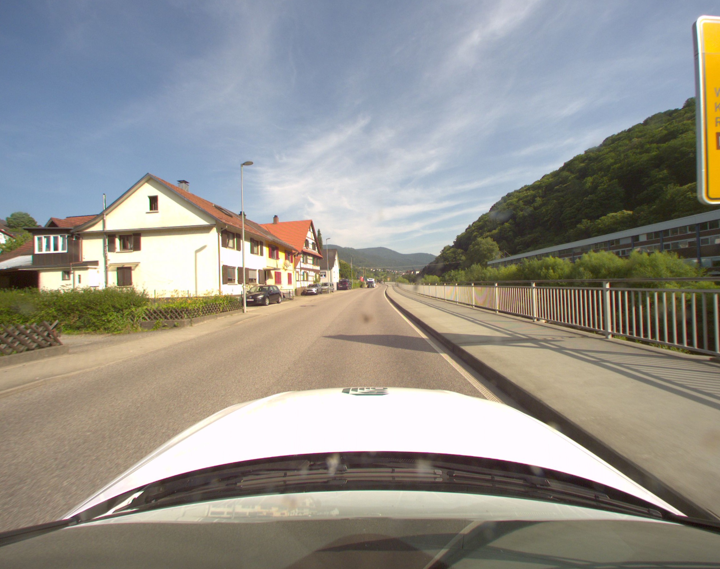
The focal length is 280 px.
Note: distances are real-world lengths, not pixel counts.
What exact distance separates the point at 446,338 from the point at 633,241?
78.0 metres

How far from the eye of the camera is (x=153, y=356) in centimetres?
625

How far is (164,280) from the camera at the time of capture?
62.4 ft

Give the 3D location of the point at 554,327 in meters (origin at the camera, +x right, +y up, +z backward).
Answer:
(4.98, -1.10, -7.13)

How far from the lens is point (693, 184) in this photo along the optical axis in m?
3.80

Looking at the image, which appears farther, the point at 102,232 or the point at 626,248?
the point at 626,248

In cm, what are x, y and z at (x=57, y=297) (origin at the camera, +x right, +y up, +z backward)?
(-1178, -52, -1093)

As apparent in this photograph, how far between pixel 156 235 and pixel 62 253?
288 inches

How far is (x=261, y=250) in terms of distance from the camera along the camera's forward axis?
1006 inches

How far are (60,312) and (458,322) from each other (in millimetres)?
14820

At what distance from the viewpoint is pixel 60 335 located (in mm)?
6245

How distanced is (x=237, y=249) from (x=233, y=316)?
9737mm

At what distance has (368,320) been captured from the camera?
1165 cm

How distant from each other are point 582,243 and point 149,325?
93.1 metres

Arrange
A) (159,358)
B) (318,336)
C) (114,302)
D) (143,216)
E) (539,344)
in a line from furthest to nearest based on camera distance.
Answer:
(143,216)
(114,302)
(318,336)
(159,358)
(539,344)

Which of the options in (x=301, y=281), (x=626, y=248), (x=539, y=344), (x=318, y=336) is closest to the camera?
(x=539, y=344)

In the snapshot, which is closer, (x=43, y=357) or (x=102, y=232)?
(x=43, y=357)

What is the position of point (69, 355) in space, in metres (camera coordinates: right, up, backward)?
(-6.50, -1.57, -6.28)

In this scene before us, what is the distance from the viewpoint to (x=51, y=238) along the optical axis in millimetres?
19863

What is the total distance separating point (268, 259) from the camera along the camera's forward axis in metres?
26.9

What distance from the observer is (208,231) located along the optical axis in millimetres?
18707

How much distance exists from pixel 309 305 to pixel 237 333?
12.4 metres

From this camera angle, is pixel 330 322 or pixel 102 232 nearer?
pixel 330 322
